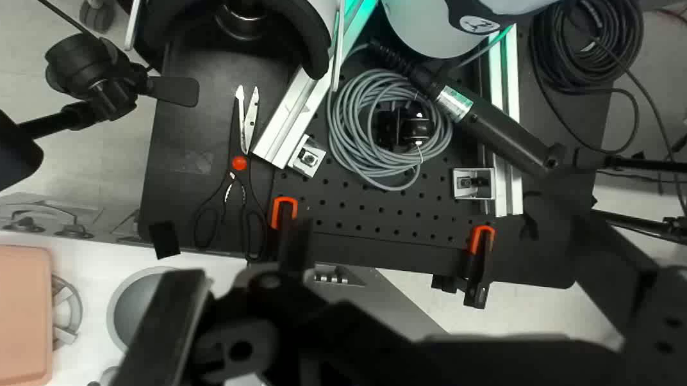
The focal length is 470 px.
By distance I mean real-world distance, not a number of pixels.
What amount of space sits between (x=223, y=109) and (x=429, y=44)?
25.0cm

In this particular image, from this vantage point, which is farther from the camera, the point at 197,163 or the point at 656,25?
the point at 656,25

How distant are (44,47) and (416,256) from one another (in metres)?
1.099

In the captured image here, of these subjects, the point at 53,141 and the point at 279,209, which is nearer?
the point at 279,209

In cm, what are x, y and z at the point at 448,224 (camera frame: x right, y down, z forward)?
(13.9, 4.2, 62.1)

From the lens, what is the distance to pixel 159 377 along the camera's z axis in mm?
85

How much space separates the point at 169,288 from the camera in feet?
0.362

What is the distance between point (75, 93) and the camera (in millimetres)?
334

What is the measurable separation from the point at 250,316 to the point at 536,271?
64.2 centimetres

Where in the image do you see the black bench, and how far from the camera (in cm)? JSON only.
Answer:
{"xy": [192, 136], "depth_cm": 55.0}

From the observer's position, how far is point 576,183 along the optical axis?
66.7 cm

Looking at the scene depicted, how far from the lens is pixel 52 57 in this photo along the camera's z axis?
31.8 centimetres

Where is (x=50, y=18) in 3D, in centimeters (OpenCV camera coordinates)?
(-72.3, -43.2, 118.0)

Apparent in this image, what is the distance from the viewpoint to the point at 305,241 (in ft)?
0.457

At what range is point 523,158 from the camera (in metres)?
0.542

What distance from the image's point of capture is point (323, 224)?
23.11 inches

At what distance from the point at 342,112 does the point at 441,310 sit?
110.7 centimetres
